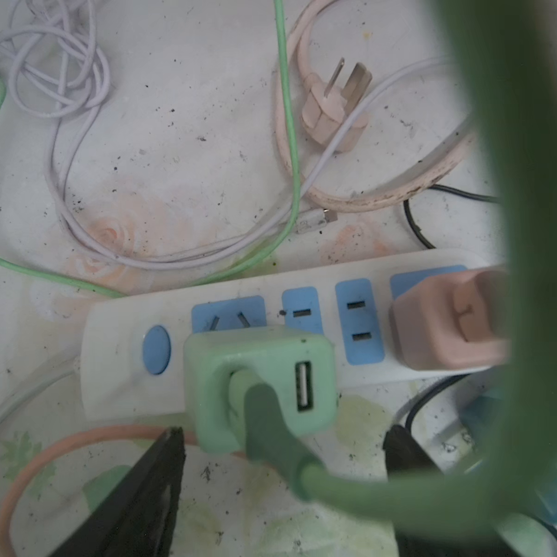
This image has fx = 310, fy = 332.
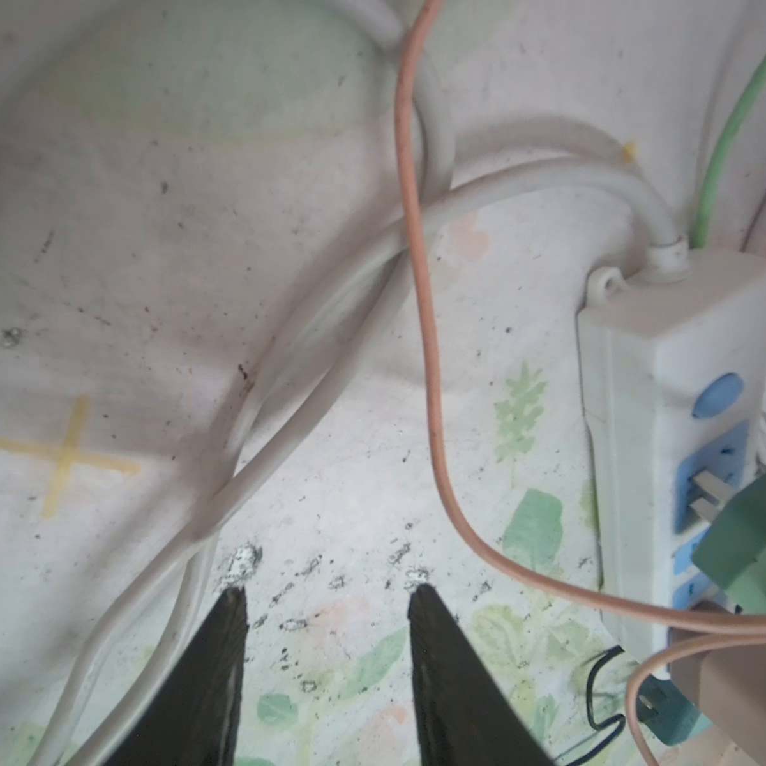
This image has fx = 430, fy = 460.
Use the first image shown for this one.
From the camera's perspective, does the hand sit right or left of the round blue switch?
right
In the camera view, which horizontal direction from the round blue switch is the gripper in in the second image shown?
left
